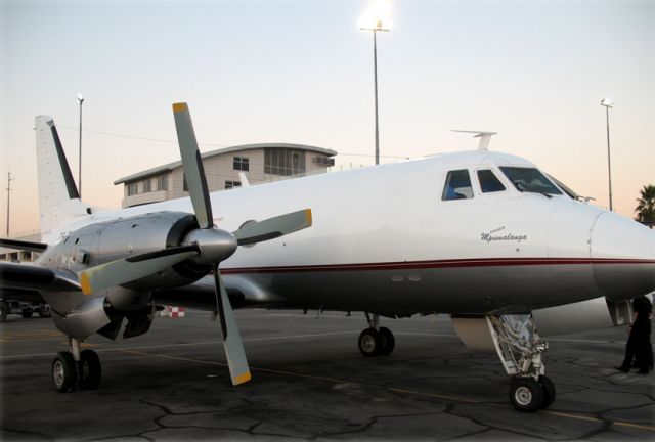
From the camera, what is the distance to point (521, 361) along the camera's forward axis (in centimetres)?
817

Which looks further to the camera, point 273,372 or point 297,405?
point 273,372

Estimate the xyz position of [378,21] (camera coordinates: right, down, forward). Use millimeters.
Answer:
(2295, -9019, 26922)

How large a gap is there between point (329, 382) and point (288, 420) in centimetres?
284

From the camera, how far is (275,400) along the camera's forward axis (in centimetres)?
877

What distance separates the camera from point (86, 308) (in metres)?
9.22

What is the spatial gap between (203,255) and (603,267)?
17.1ft

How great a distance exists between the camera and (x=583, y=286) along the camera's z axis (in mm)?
7457

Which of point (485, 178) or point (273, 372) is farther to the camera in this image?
point (273, 372)

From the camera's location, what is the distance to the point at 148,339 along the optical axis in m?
18.2

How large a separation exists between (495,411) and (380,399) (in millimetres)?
1696

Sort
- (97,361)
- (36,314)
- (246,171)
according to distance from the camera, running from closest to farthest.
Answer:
(97,361)
(36,314)
(246,171)

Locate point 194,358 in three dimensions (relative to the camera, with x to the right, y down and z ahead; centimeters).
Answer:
(-303, 315, 1359)

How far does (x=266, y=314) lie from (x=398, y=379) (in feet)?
66.9

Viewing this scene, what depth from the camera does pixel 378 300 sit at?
31.5ft

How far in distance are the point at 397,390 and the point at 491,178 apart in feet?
12.1

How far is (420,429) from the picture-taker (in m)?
7.06

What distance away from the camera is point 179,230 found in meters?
8.65

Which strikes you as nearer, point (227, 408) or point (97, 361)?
point (227, 408)

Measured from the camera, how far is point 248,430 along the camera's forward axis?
7.01m

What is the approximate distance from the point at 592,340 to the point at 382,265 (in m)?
10.3

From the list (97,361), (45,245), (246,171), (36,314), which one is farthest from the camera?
(246,171)

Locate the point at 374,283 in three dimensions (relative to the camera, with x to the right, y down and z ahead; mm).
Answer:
(730, 987, 9320)
